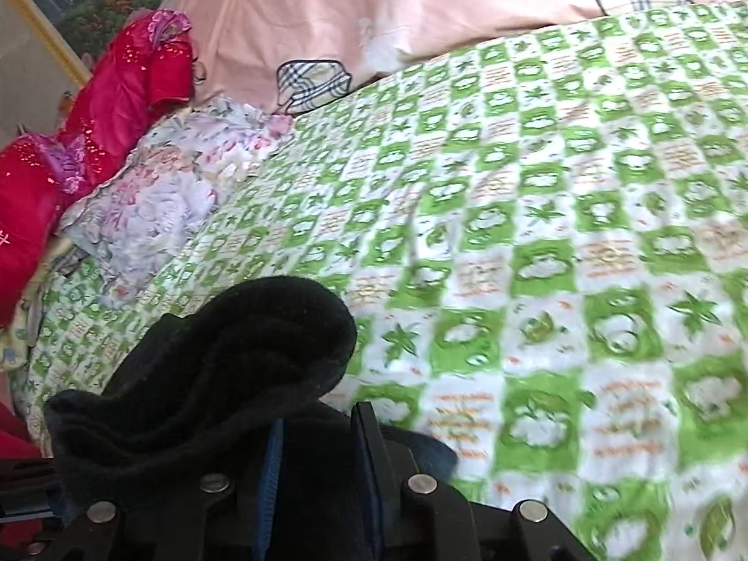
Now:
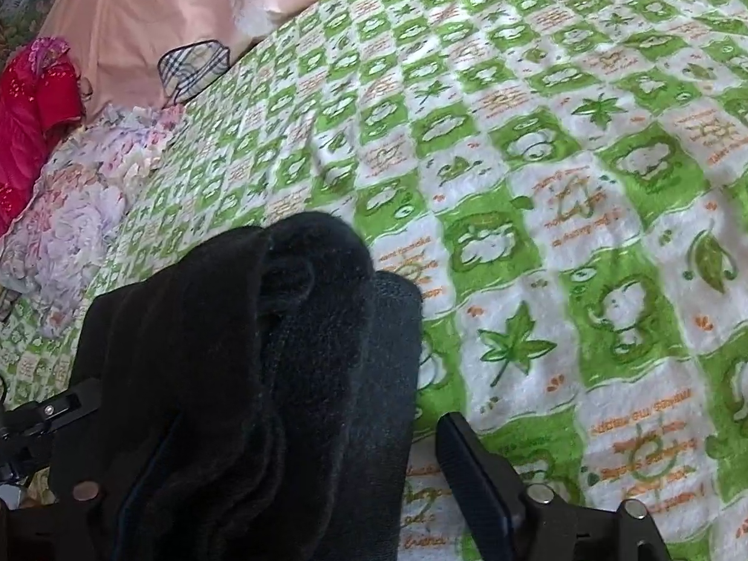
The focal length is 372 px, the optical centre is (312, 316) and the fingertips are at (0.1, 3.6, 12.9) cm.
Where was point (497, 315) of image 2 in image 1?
[518, 501]
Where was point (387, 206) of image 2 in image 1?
[464, 346]
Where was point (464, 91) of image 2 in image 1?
[575, 227]
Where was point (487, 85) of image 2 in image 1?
[599, 226]
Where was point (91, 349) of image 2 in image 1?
[141, 356]
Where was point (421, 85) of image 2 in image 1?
[534, 199]
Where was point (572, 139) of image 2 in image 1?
[658, 340]
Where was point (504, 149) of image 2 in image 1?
[591, 324]
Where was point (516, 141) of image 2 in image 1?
[606, 319]
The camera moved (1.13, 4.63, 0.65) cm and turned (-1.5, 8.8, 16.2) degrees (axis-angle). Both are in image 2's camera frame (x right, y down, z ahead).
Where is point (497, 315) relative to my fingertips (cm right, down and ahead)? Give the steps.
Same point in image 1: (518, 501)
Lens distortion: too large to triangulate
Estimated depth ~ 12.1 cm
Right of the camera ~ 6.6 cm
Down from the camera ~ 0.0 cm
Offset = (right, down, depth) - fingertips = (6.6, 0.0, 12.1) - (0.1, 3.6, 12.9) = (6.5, -3.6, -0.8) cm
Between the fingers? no
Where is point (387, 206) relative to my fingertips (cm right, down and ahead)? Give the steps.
Same point in image 1: (464, 346)
Lens distortion: small
Without the rotation = (464, 346) rotated by (1.5, -8.8, -16.2) degrees = (402, 301)
Disparity in y = 301 - 206 = 95 px
Pixels from centre = 301 - 316 = -15 px
Depth = (focal length * move down - pixels from centre * move ahead) / disparity = (372 * 4.63 - (-15) * 0.65) / 95 = (1722.36 - (-9.75)) / 95 = 1732.11 / 95 = 18.2 cm
Right of the camera ~ 3.8 cm
Down from the camera ~ -5.7 cm
Offset = (right, down, depth) - fingertips = (3.8, -5.7, 18.2) - (0.1, 3.6, 12.9) = (3.7, -9.3, 5.3) cm
Between the fingers? no
